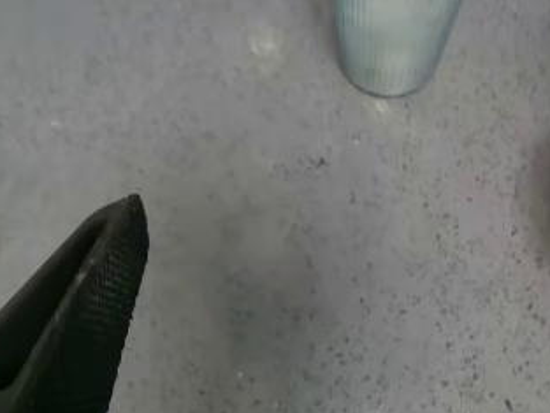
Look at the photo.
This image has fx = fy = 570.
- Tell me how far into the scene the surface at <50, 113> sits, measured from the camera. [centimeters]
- ~42 centimeters
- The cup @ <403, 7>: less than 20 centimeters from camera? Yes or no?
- No
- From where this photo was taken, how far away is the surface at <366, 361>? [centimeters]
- ~33 centimeters
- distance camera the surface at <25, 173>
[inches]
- ~16 inches
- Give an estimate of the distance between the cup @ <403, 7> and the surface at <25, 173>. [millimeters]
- ~270 millimeters
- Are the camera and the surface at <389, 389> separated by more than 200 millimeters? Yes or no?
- Yes
